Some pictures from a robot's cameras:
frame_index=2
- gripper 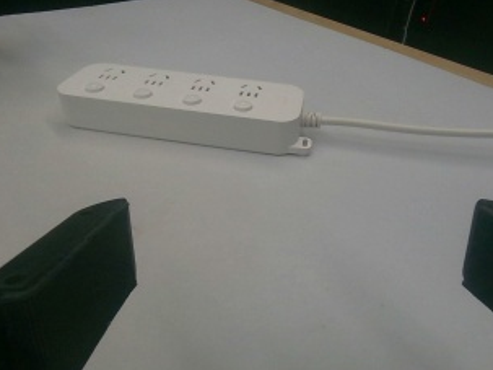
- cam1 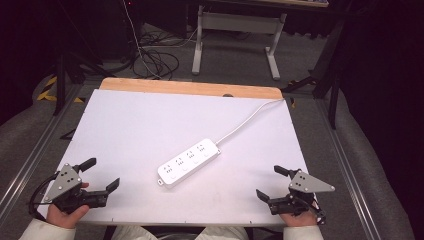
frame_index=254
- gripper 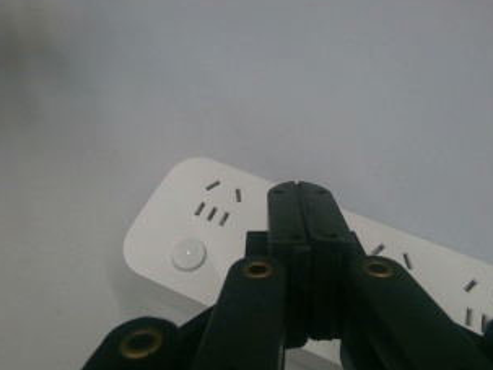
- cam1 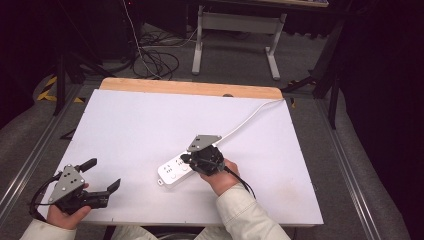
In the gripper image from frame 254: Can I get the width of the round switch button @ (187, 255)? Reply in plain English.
In reality, the round switch button @ (187, 255) is 1.5 centimeters wide.
